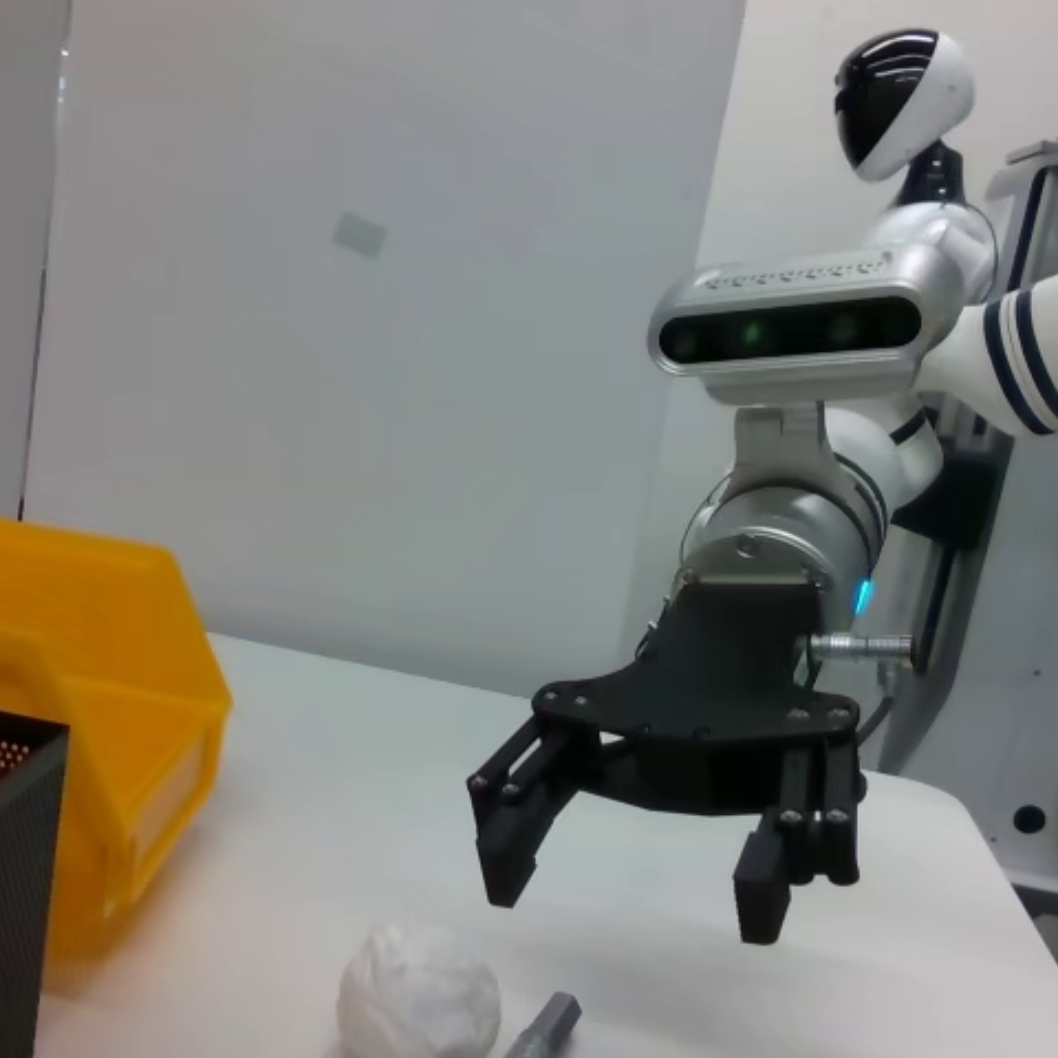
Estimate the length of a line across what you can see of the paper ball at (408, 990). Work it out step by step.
Actual span ≈ 5.0 cm
Opposite edges: (340, 990), (499, 990)
Span in pixels = 499 - 340 = 159 px
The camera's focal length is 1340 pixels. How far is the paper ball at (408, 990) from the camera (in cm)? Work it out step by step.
Distance = focal length × actual span / span in pixels = 1340 × 5.0 / 159 = 42.1 cm
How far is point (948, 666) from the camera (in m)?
1.94
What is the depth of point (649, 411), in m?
0.82
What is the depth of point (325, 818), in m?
0.60
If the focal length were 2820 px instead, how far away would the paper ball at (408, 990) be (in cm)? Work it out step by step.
Distance = focal length × actual span / span in pixels = 2820 × 5.0 / 159 = 88.7 cm
